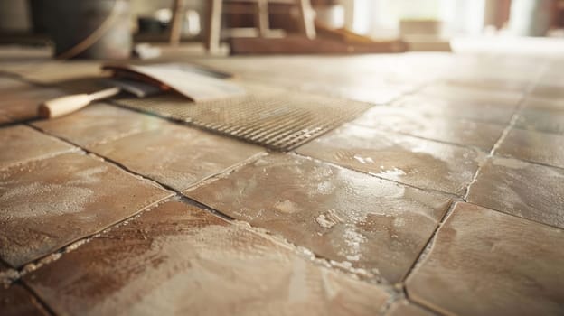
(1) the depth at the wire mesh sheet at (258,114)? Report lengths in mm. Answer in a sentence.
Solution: The camera is separated from the wire mesh sheet at (258,114) by 821 millimeters.
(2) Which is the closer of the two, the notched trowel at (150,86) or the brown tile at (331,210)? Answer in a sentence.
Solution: Comparing the notched trowel at (150,86) and the brown tile at (331,210), the smaller distance from the camera belongs to the brown tile.
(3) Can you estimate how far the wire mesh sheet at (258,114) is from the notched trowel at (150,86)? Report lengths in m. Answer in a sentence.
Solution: Going straight from the notched trowel at (150,86) to the wire mesh sheet at (258,114) covers 0.254 meters.
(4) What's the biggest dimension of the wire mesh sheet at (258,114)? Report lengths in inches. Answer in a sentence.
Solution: Tip to tip, the wire mesh sheet at (258,114) measures about 16.7 inches.
